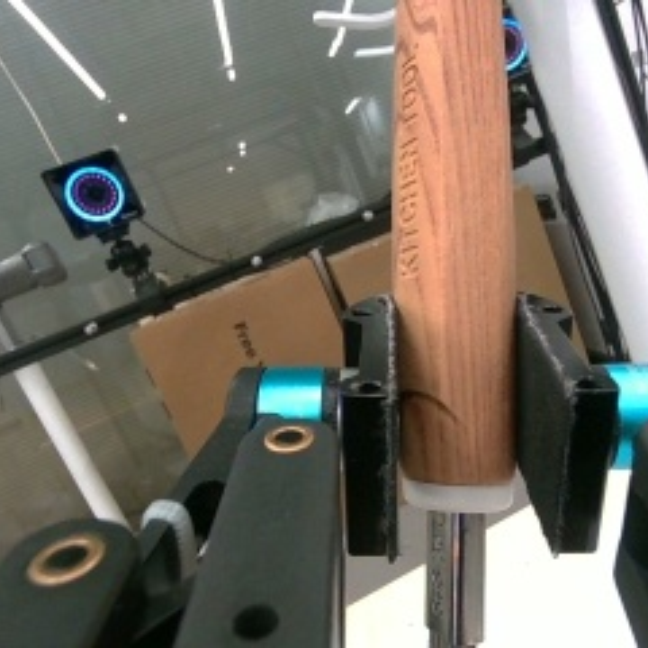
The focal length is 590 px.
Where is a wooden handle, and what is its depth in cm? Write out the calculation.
Position in the image: (452, 222)
Edge pixels: (395, 243), (514, 243)
Apparent size = 514 − 395 = 119 px
Actual size ≈ 2.0 cm
Distance = focal length × actual size ÷ apparent size = 590 × 2.0 ÷ 119 = 9.9 cm
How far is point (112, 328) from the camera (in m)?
1.164
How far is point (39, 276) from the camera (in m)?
1.819
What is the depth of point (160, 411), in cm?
287.6
